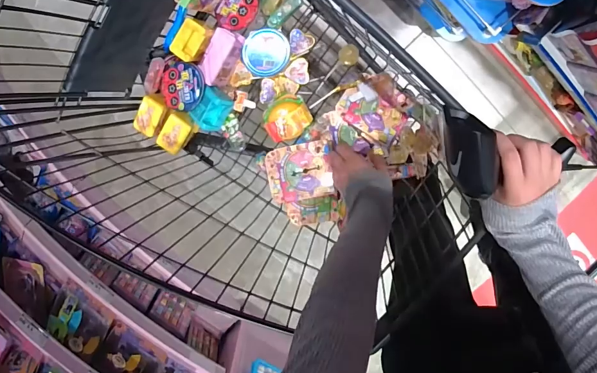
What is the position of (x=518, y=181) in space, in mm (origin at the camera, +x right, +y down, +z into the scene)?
(214, -5, 345)

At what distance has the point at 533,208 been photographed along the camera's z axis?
0.36 meters

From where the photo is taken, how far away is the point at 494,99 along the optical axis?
1165 mm

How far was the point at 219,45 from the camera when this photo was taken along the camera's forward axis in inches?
26.53

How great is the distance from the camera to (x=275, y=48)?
695mm

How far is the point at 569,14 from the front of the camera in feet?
1.82

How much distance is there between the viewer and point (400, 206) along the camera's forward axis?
0.72m

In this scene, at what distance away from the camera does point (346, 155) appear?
2.128 feet

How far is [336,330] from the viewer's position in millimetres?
369

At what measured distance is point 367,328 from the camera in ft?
1.36
